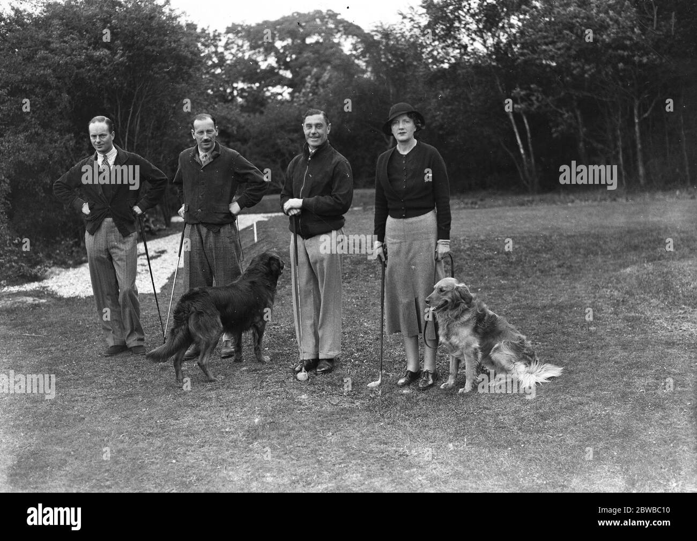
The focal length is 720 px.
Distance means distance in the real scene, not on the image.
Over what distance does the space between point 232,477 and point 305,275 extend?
2689 millimetres

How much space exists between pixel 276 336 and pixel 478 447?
4287 millimetres

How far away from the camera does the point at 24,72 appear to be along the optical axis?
17.2 metres

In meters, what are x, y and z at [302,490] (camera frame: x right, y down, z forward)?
(-0.28, 1.35, 4.42)

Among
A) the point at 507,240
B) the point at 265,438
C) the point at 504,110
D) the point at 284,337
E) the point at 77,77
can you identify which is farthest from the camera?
the point at 504,110

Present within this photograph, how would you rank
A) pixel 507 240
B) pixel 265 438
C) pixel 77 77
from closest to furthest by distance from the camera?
pixel 265 438 → pixel 507 240 → pixel 77 77

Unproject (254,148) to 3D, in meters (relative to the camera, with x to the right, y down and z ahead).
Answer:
(-4.81, -6.22, 36.97)

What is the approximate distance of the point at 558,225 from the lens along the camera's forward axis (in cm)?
1692

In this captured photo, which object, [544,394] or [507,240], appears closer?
[544,394]

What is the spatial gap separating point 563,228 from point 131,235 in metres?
11.3

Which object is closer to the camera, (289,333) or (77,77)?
(289,333)

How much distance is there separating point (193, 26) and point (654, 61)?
1561cm

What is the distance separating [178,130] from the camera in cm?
2427

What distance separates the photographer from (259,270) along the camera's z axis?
748 cm

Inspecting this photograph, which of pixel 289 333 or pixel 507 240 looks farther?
pixel 507 240

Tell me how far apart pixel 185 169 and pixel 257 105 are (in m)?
35.3

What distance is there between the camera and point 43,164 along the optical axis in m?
17.3

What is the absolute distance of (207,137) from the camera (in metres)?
7.28

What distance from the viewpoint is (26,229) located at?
16.8 m

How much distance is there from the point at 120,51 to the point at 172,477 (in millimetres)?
17480

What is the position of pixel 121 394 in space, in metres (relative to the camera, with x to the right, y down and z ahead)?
(-2.08, 1.14, 6.62)

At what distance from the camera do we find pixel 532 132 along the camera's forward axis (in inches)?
1256

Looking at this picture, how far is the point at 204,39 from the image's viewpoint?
83.6 ft
